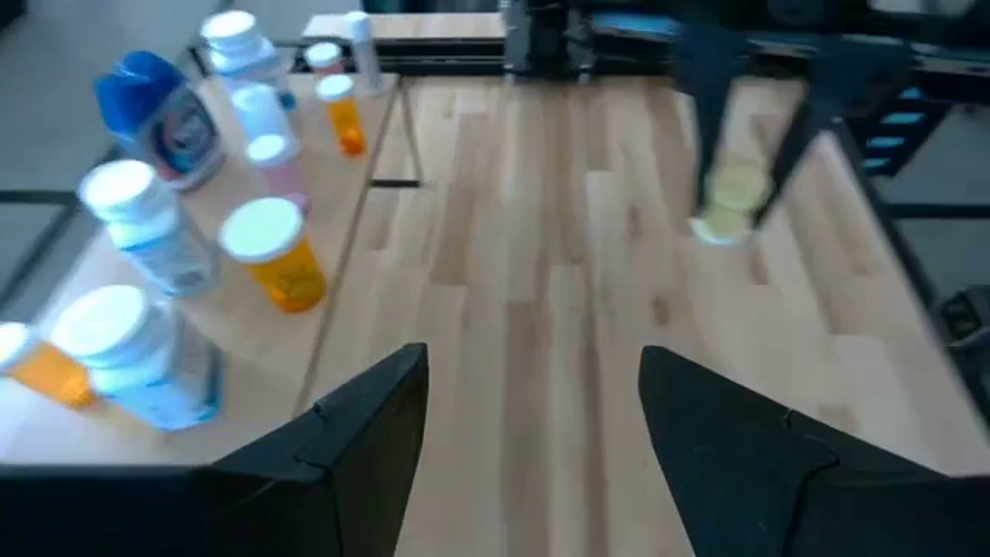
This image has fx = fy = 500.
- If a push sent the yellowish bottle at (36, 362) sliding away from the white cap at (263, 226), which direction would it head from the camera's viewpoint, left or right?
= left
- If the photo were a map with north at the top, would the yellowish bottle at (36, 362) be south of the small pink bottle at (273, 152)?
= yes
- After the wrist spins the camera half a turn around its viewing axis, where would the yellowish bottle at (36, 362) be relative to the small pink bottle at (273, 152): right or left?
= right
- Reading the photo as a north-up map, which of the small pink bottle at (273, 152) or the yellowish bottle at (36, 362) would you reach first when walking in from its southern edge?
= the yellowish bottle
- Suppose a robot must pull the white cap at (263, 226), not push it, so it ends up further off-centre in the image. Which side of the white cap at (263, 226) should the gripper hold, left or right?
= left
